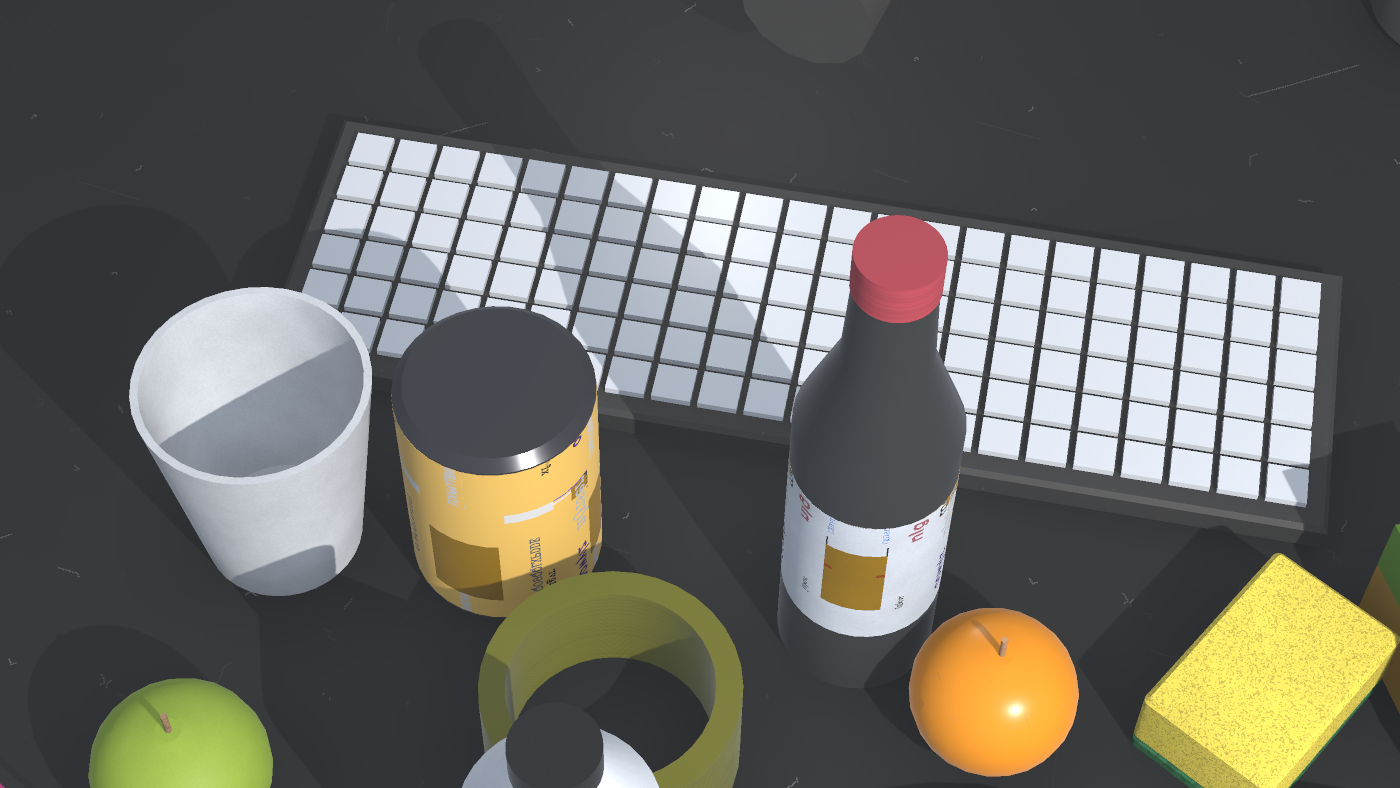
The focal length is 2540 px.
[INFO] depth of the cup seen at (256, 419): 39 inches.
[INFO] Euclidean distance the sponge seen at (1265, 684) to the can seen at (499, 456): 12 inches.
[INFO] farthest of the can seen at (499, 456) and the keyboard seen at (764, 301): The keyboard.
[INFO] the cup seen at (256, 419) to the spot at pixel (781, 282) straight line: 9 inches.
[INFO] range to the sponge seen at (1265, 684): 37 inches.
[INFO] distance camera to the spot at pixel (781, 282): 42 inches.
